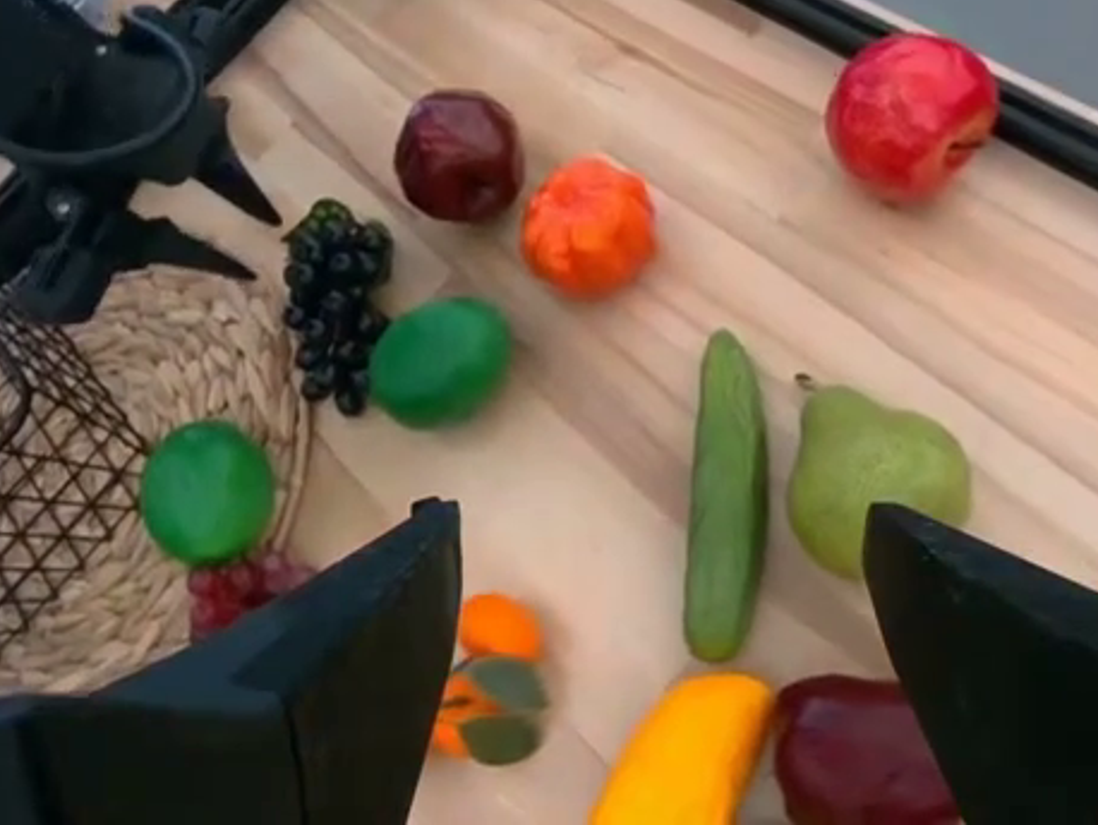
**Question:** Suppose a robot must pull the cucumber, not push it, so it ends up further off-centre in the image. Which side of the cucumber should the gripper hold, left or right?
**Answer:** right

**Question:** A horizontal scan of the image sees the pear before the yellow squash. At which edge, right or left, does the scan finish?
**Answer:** left

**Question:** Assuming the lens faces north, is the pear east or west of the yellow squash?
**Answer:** east

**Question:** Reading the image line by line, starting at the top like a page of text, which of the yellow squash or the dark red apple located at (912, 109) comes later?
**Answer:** the yellow squash

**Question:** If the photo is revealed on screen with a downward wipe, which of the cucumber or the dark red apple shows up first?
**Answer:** the dark red apple

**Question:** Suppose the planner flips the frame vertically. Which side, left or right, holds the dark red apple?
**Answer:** right

